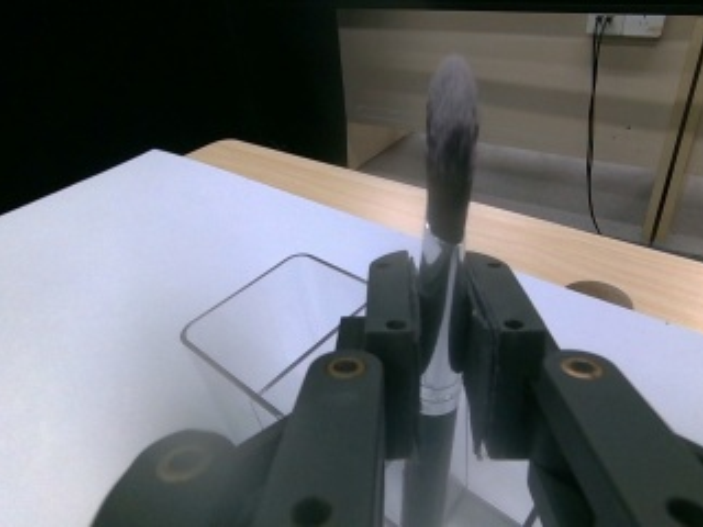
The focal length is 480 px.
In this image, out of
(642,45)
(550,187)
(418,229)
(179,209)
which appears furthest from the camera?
(550,187)

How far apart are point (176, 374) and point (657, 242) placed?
58.09 inches

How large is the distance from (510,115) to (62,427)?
4.515ft

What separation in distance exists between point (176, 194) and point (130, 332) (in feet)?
0.673

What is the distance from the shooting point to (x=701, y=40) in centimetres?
100.6

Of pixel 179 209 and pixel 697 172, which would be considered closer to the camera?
pixel 179 209

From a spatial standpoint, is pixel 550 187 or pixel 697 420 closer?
pixel 697 420

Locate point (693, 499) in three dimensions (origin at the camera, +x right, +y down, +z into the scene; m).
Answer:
(0.033, 0.023, 0.042)

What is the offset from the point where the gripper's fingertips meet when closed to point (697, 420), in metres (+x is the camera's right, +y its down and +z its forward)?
(0.149, 0.068, 0.105)

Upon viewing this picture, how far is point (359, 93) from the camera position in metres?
1.697

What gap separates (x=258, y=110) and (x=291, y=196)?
1.085 m

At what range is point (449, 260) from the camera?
0.269 ft

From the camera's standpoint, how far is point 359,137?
1939mm

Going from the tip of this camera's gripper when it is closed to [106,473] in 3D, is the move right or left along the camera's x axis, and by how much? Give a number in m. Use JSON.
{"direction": "left", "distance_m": 0.142}

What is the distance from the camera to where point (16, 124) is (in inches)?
39.51

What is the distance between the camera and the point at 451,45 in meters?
1.378

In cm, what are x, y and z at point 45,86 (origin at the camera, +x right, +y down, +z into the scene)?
(-62.6, -36.3, 102.8)

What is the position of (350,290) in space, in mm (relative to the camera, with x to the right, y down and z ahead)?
(0, 11, 190)

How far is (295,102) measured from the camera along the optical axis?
136.6cm

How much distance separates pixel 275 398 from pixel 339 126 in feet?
4.243

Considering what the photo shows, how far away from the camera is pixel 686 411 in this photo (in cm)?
22.1

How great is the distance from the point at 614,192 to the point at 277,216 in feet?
4.210

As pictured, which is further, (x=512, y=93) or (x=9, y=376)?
(x=512, y=93)

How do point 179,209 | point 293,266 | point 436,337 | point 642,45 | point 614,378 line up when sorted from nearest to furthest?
point 614,378
point 436,337
point 293,266
point 179,209
point 642,45

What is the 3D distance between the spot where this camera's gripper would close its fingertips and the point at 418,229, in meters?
0.319

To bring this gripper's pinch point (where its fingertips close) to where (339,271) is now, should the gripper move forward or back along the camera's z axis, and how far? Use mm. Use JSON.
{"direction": "forward", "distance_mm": 80}

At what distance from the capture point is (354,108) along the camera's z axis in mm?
1749
